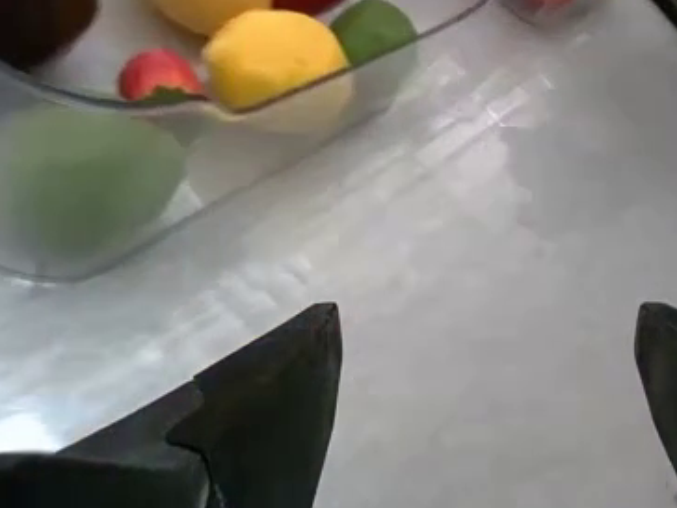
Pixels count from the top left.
What's the distance from my viewpoint to the lemon at (274, 60)?
=> About 9.9 in
What's the distance from my viewpoint to the spot at (564, 401)?
=> About 11.7 in
What's the distance from my viewpoint to the spot at (268, 222)?
=> About 10.7 in
What's the distance from my viewpoint to the spot at (542, 380)?
=> About 11.7 in
